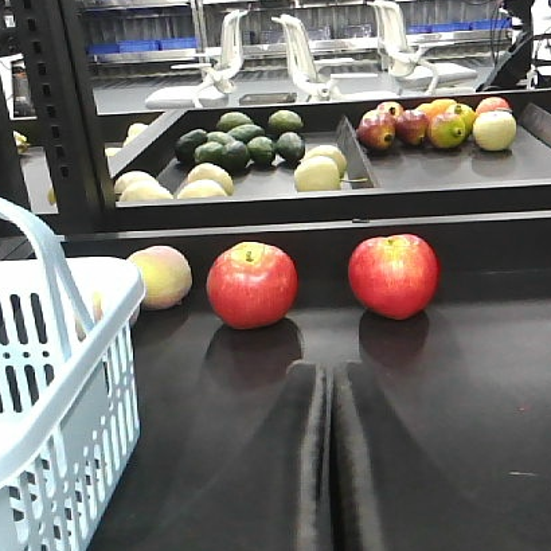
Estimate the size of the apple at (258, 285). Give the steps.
True size ≈ 9.7 cm
Endpoints: (206, 285), (297, 285)
Size in the image = 297 − 206 = 91 px
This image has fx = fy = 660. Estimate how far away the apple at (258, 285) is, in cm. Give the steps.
Distance from the camera = focal length × true size / size in the image = 660 × 9.7 / 91 = 70.4 cm
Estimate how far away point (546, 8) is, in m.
2.108
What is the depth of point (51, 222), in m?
0.923
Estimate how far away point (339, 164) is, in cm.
110.7
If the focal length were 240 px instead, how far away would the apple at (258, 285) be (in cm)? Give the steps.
Distance from the camera = focal length × true size / size in the image = 240 × 9.7 / 91 = 25.6 cm
